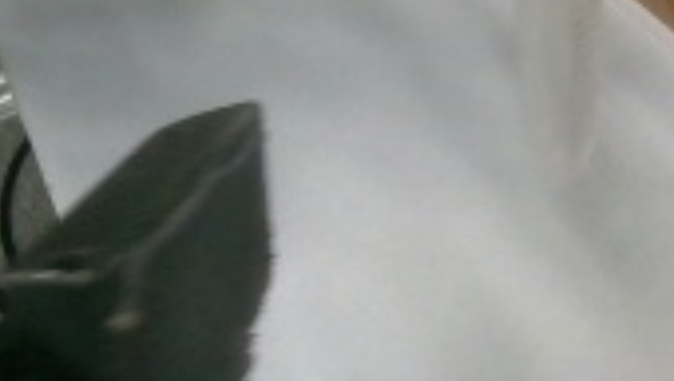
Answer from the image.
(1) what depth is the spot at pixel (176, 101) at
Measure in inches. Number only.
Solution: 12.2
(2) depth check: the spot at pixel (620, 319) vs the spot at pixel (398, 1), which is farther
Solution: spot at pixel (398, 1)
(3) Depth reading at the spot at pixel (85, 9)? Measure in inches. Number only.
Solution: 13.8
